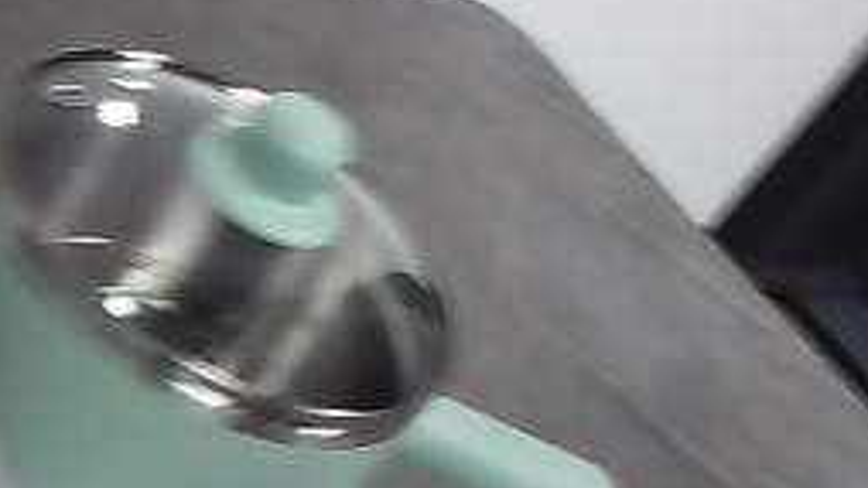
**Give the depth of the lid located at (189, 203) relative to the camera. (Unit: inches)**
It's roughly 17.5in from the lens.

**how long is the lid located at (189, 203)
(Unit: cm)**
Estimated 15.3cm.

